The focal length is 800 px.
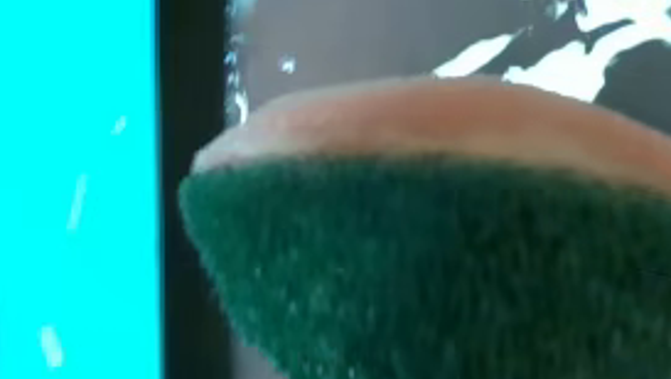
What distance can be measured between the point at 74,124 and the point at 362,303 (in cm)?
21.1

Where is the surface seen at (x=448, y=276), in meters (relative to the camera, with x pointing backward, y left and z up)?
(-0.068, -0.010, -0.007)

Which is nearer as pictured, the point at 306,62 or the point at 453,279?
the point at 453,279

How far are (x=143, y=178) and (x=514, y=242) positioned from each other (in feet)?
0.672

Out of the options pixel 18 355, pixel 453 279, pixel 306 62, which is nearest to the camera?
pixel 453 279

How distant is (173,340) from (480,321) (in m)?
0.172

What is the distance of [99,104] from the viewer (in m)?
0.261

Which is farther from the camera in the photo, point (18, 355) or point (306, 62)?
point (18, 355)

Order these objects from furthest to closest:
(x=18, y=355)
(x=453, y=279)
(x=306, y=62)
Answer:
(x=18, y=355), (x=306, y=62), (x=453, y=279)

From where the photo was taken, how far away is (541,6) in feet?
0.754

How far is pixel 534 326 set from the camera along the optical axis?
68mm

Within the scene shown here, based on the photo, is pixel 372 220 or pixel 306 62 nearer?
pixel 372 220

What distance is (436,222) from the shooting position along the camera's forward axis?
68 mm

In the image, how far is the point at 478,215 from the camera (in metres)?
0.067

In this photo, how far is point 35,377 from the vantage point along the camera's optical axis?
10.51 inches

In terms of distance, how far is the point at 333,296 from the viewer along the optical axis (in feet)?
0.236

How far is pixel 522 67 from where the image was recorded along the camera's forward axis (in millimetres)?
232

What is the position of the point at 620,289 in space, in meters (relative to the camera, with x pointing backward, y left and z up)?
(-0.069, -0.025, -0.009)

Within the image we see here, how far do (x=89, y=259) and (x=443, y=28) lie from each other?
0.131 metres

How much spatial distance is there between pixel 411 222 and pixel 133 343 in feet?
0.680

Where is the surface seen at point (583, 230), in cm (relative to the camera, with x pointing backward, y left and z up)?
(-6.7, -2.2, -0.4)

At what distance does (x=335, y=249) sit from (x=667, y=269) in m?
0.030

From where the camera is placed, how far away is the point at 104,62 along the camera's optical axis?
0.260 metres
